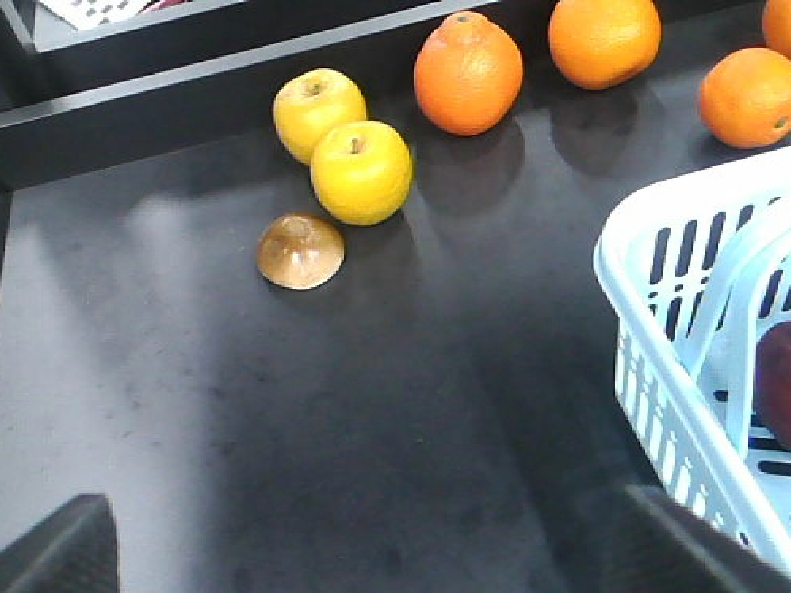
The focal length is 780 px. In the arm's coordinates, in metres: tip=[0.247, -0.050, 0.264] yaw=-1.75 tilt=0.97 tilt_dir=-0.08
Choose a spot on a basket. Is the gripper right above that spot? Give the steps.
Basket: pixel (723, 218)
Going straight down, the gripper lands: below the picture
Offset right in the picture: about 0.173 m
Offset up in the picture: about 0.263 m
Picture right, in the arm's axes = (cos(yaw), sin(yaw)) = (cos(-1.75), sin(-1.75)) = (-0.178, -0.984)
Picture up, in the arm's axes = (-sin(yaw), cos(yaw)) = (0.984, -0.178)
Move = offset right * picture right + offset up * picture up = 0.173 * (-0.178, -0.984) + 0.263 * (0.984, -0.178) = (0.228, -0.217) m
New position = tip + move = (0.247, -0.050) + (0.228, -0.217) = (0.475, -0.267) m
Distance to move = sqrt(0.228^2 + (-0.217)^2) = 0.315 m
Lined up (within 0.02 m)? 0.315 >= 0.02, so no
